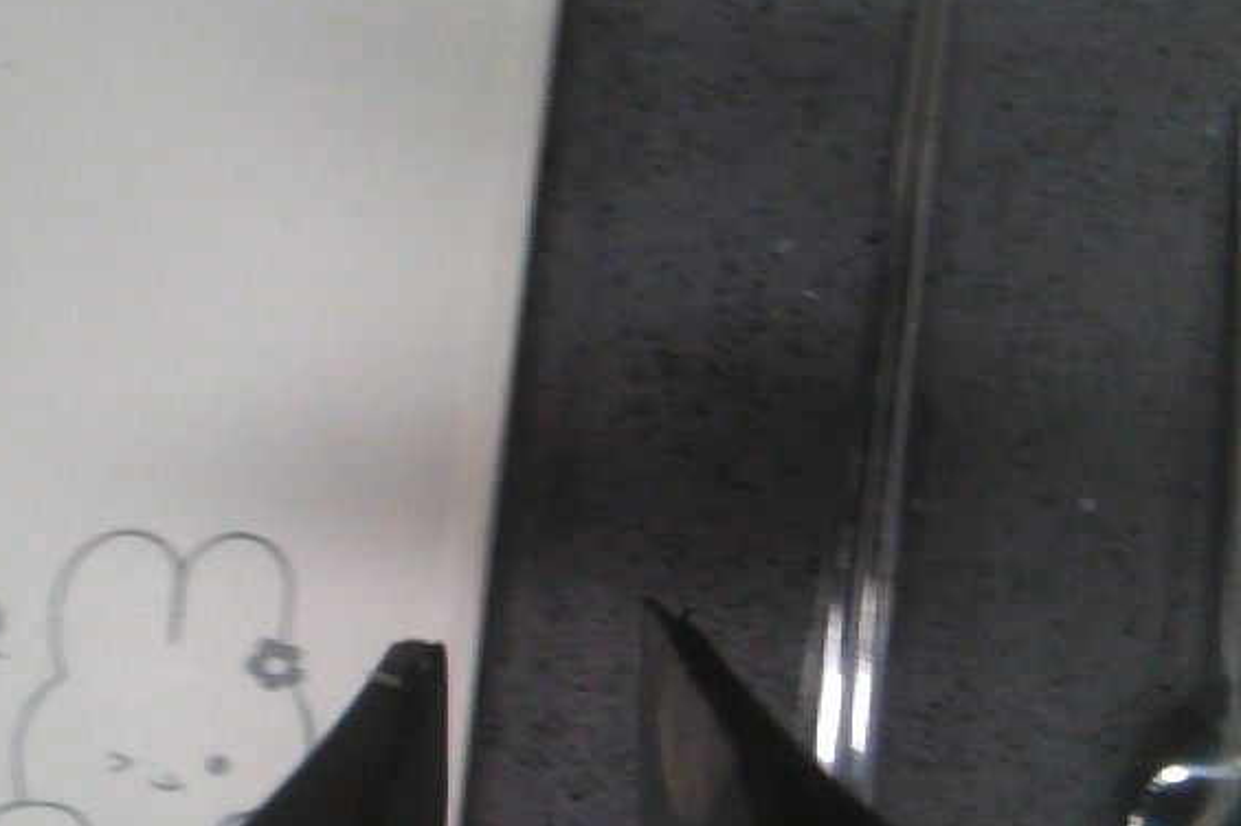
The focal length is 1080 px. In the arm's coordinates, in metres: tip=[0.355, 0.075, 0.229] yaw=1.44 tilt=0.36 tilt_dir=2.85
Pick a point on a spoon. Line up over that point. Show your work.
Spoon: pixel (1184, 818)
Spot straight below the gripper: (521, 570)
Gap right in the picture ~ 0.149 m
Gap up in the picture ~ -0.061 m
Picture right, in the arm's axes = (cos(yaw), sin(yaw)) = (cos(1.44), sin(1.44)) = (0.130, 0.991)
Picture up, in the arm's axes = (-sin(yaw), cos(yaw)) = (-0.991, 0.130)
Move = gap right * picture right + gap up * picture up = 0.149 * (0.130, 0.991) + (-0.061) * (-0.991, 0.130) = (0.080, 0.140) m
Target = tip + move = (0.355, 0.075) + (0.080, 0.140) = (0.435, 0.215) m
Distance to move = sqrt(0.080**2 + 0.140**2) = 0.161 m
Already lined up (within 0.02 m)? 0.161 >= 0.02, so no
